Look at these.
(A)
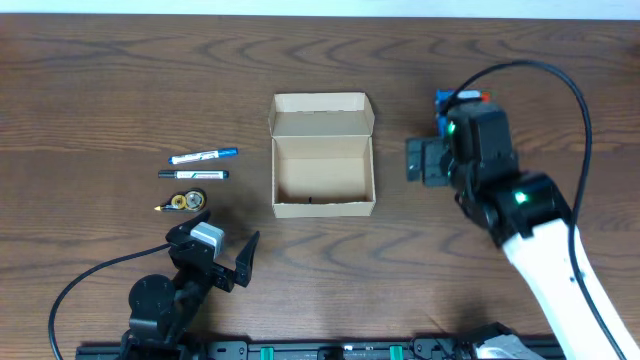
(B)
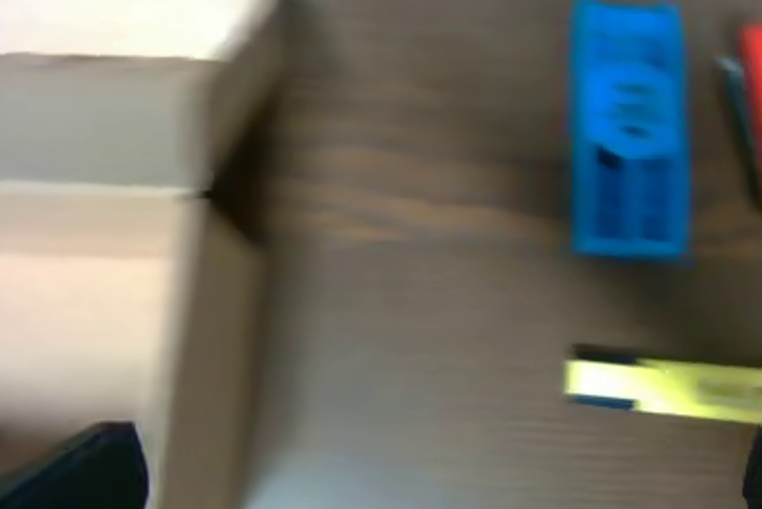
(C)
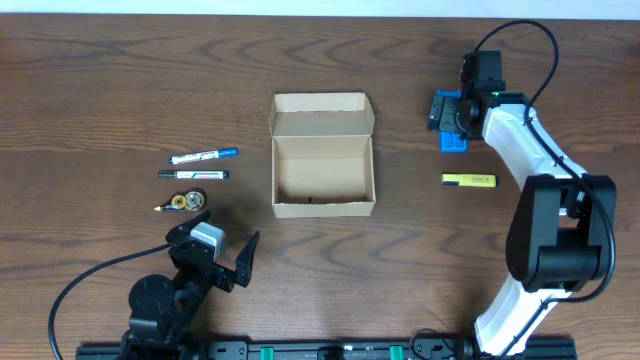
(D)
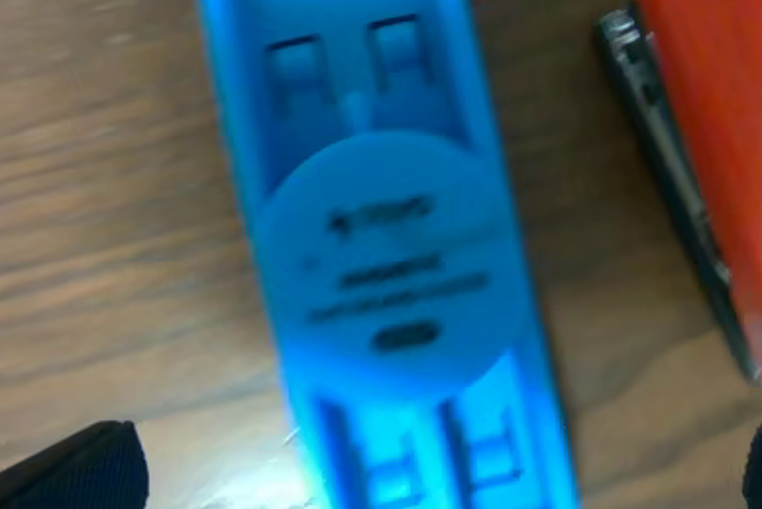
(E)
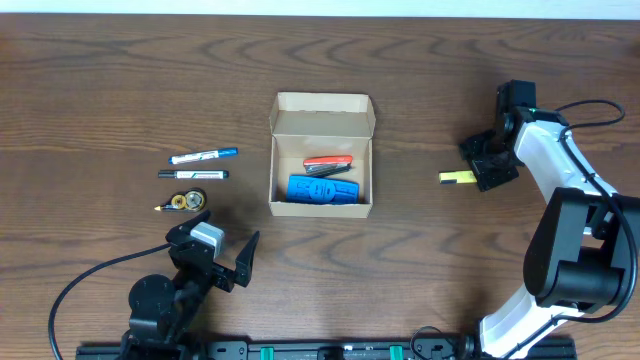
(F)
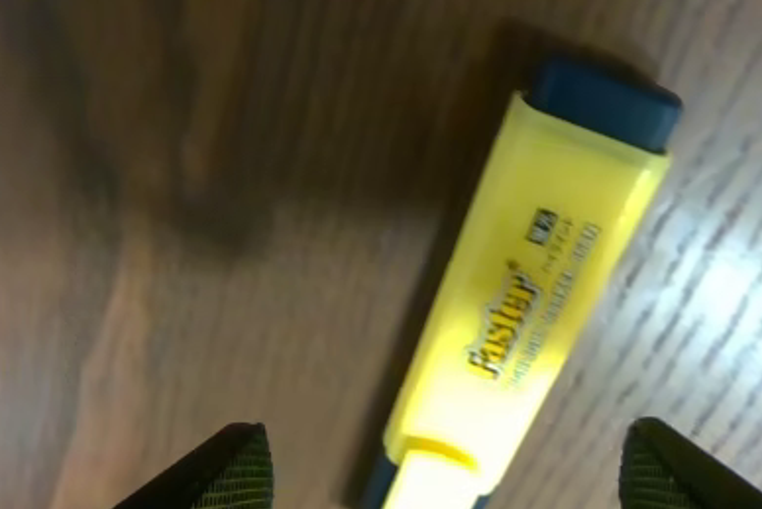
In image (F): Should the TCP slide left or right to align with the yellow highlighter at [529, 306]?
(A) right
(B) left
A
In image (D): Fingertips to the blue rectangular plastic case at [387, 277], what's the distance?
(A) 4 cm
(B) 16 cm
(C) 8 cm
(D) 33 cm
A
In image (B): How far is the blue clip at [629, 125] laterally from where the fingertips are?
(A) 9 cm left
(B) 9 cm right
B
